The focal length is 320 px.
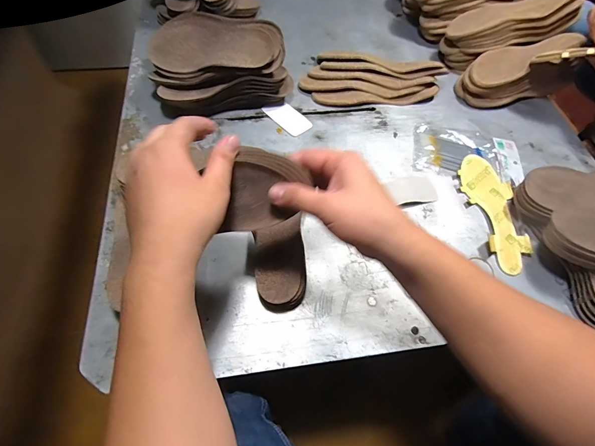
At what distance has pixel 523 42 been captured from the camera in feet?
2.260

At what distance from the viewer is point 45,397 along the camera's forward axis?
0.874 meters

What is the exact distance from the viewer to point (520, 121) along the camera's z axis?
0.665 meters

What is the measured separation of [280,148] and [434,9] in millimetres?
482

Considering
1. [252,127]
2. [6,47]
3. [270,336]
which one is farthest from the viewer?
[6,47]

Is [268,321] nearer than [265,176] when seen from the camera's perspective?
No

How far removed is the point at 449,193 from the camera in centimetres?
56.3

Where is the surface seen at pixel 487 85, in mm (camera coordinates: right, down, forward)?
(370, -268, 629)

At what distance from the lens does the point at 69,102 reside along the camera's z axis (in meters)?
1.233

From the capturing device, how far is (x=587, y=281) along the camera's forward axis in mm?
461

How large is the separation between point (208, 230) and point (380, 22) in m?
0.781

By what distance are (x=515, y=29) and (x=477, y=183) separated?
36.8 centimetres

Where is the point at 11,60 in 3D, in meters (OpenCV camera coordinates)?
(-0.906, -0.514, 1.006)

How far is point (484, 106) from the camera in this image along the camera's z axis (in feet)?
2.211

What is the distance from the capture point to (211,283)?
46.5 centimetres

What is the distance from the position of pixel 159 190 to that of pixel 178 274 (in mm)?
73

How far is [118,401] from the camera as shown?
0.231 m

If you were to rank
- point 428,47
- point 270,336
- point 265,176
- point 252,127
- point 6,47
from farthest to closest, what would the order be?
point 6,47, point 428,47, point 252,127, point 270,336, point 265,176

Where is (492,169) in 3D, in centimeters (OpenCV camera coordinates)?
(35.1, -9.7, 58.2)

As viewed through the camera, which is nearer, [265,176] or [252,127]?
[265,176]

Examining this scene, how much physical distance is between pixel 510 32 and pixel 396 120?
1.006 feet

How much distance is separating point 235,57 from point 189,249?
0.405 m

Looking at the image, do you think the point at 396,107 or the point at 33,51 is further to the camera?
the point at 33,51
